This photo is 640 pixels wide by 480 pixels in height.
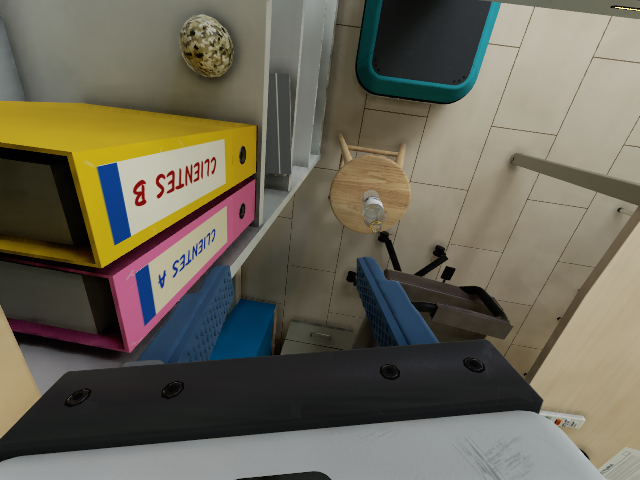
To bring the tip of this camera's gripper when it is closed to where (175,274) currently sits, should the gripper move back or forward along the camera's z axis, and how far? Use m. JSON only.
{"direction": "forward", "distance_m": 0.106}

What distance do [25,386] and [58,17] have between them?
1.756 feet

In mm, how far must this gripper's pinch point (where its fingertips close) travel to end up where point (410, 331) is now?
79

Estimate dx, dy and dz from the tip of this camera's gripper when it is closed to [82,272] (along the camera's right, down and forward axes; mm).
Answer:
(-148, 1, 30)

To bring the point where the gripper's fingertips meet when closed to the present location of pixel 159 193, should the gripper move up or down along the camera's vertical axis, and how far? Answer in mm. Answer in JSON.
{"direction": "up", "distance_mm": 58}

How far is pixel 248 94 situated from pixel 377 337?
41.5 centimetres

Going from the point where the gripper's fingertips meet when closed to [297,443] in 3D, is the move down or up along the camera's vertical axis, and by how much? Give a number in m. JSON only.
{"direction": "down", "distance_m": 0.016}

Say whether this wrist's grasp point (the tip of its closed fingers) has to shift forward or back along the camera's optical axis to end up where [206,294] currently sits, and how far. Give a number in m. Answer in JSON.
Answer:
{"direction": "back", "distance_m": 0.035}

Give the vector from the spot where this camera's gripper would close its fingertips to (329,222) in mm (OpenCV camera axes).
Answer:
(67, -118, 1391)

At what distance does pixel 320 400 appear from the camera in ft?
0.198

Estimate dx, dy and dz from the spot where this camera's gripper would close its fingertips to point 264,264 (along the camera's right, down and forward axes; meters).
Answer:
(-0.325, 0.129, 1.552)

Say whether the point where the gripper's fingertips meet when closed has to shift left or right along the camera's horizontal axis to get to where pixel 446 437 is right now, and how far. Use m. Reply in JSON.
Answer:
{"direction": "right", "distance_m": 0.038}

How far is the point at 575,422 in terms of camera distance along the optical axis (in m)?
0.936

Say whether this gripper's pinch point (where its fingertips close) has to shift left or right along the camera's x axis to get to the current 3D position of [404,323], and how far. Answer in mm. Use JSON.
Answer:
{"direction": "right", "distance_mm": 45}

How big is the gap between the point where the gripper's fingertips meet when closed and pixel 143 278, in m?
0.140

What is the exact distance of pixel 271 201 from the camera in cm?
64.5

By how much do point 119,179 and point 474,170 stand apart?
4.913 feet

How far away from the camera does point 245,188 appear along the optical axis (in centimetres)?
42.4

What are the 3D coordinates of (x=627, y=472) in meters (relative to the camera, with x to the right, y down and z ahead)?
(1.141, 0.862, 1.040)

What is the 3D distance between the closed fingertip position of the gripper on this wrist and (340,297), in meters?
1.633
